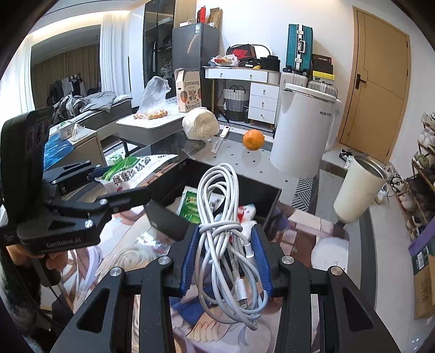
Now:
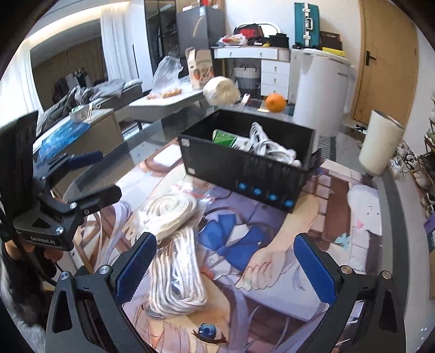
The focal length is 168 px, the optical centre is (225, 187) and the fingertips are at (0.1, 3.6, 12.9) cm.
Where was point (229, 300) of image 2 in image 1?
[181, 347]
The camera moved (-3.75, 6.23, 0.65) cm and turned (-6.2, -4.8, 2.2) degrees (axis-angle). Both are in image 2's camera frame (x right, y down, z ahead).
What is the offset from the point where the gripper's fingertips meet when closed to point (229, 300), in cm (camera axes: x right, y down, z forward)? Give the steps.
Match in image 1: (181, 347)
Lens distortion: too large to triangulate
Depth ≈ 13.7 cm
Right of the camera ≈ 0.4 cm
Down from the camera ≈ 11.1 cm
From the fingertips = (right, down, depth) - fingertips = (0.4, 11.1, 13.7) - (0.1, 3.6, 12.9) = (0.3, 7.5, 0.8) cm
Would closing now pinch that exact spot? no
